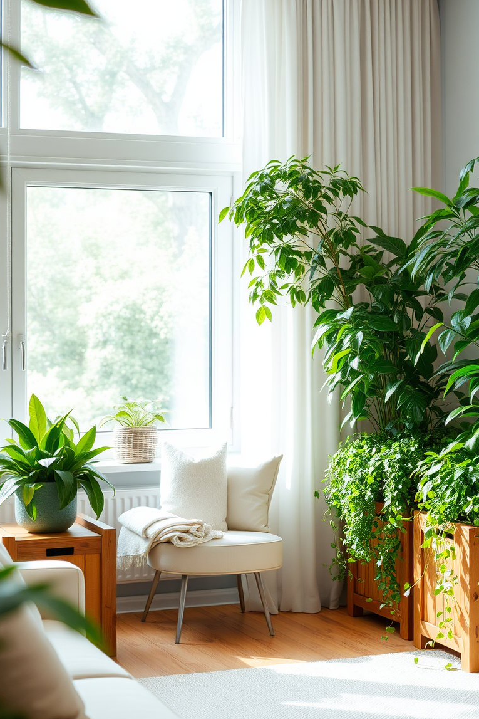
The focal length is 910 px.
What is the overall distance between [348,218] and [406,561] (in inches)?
63.7

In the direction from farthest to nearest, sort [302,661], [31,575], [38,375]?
1. [38,375]
2. [302,661]
3. [31,575]

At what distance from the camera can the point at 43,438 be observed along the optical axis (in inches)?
148

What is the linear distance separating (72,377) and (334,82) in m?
1.94

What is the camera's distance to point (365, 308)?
4.12 meters

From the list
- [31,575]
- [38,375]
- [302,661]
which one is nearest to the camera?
[31,575]

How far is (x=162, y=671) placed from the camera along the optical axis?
349 cm

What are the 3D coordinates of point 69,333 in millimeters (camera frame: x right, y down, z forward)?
(-829, -127, 4445)

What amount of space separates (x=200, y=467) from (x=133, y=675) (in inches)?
39.2

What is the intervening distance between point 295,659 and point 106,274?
206cm

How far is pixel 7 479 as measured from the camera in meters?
3.63

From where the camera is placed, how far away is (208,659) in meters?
3.64

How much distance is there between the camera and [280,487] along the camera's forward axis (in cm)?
444

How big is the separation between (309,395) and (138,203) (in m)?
1.28

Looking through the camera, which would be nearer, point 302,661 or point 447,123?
point 302,661

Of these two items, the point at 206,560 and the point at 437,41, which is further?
the point at 437,41

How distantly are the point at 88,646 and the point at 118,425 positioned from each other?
6.59 feet

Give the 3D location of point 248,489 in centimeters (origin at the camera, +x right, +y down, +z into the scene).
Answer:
(4, 60, 414)

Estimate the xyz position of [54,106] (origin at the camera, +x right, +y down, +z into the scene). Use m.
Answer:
(-0.89, -1.21, 4.41)

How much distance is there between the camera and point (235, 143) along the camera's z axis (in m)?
4.62

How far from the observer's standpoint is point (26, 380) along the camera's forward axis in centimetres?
434

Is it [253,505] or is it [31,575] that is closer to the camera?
[31,575]

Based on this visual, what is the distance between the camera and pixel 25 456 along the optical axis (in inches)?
145
